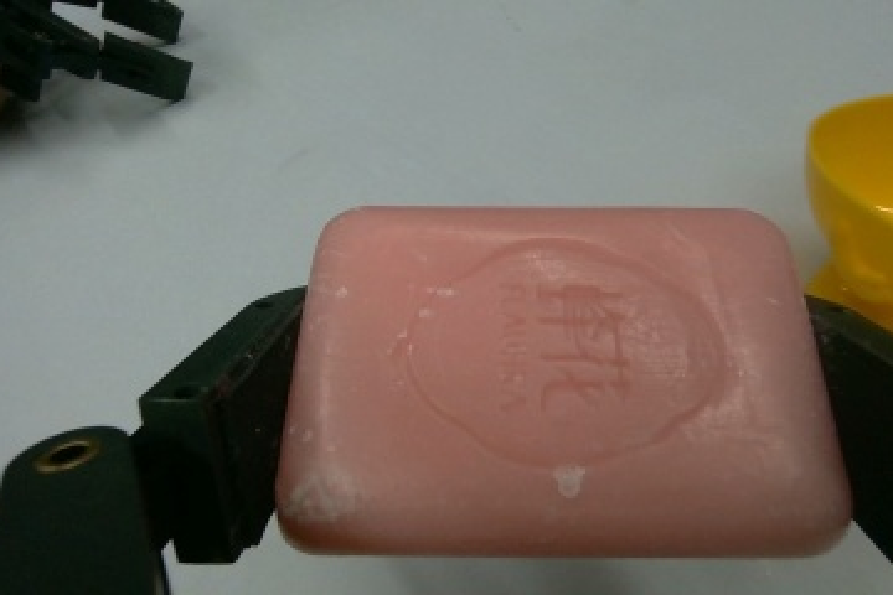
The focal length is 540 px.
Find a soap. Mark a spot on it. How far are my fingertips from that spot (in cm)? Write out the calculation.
Where the fingertips would meet: pixel (537, 328), depth ≈ 11.2 cm
Soap: pixel (559, 402), depth ≈ 7.2 cm
Forward = object depth - fingertip depth = 7.2 - 11.2 = -4.0 cm
Right of the fingertips ≈ 0.0 cm
Down from the fingertips ≈ 0.8 cm
Total distance = sqrt(forward^2 + right^2 + down^2) = sqrt((-4.0)^2 + 0.0^2 + 0.8^2) = 4.1 cm
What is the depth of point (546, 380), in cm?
7.3
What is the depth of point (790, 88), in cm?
25.6
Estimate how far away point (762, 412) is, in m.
0.072
